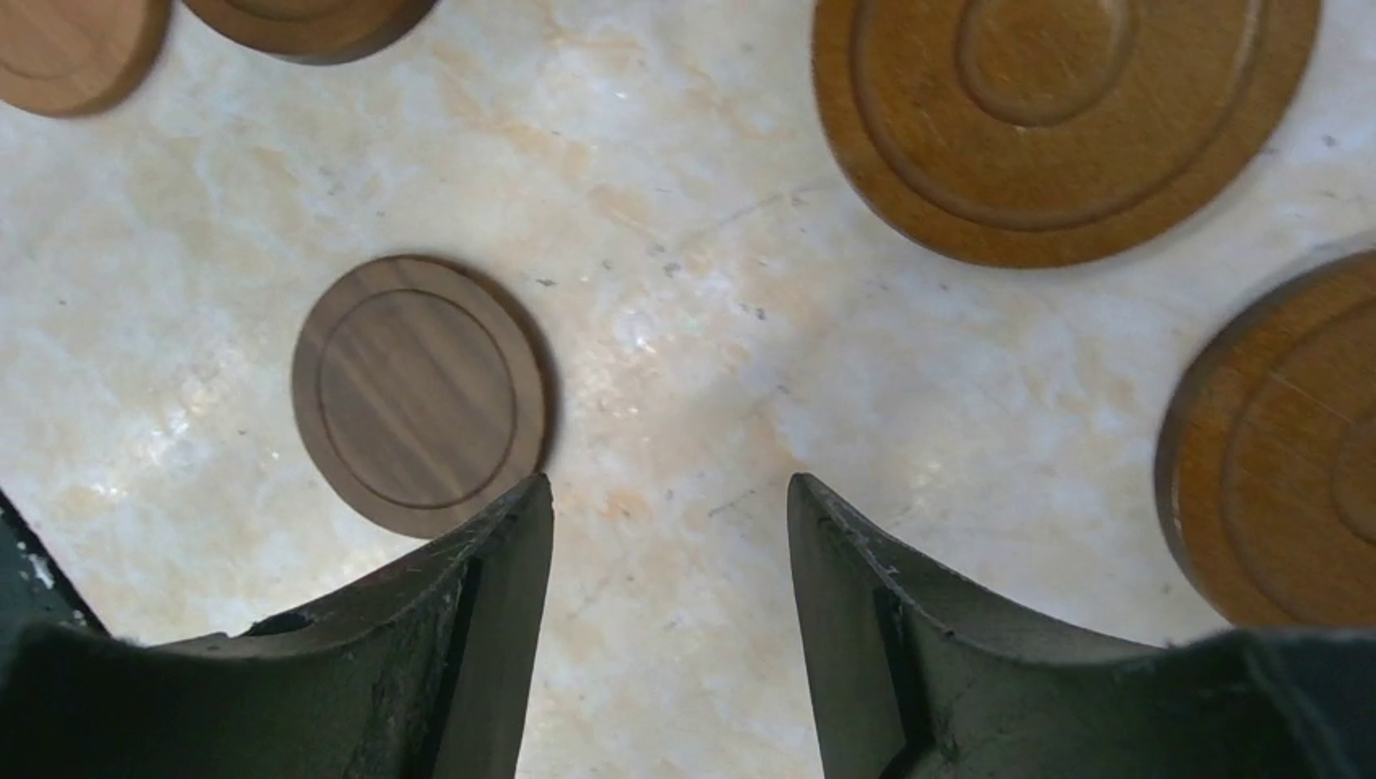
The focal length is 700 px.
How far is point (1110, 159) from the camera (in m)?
0.166
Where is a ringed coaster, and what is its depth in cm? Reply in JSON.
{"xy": [1268, 434], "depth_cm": 16.8}
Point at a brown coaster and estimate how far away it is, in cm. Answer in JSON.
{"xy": [1044, 122], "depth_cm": 16.9}
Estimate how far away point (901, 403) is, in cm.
19.4
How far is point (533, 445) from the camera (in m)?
0.211
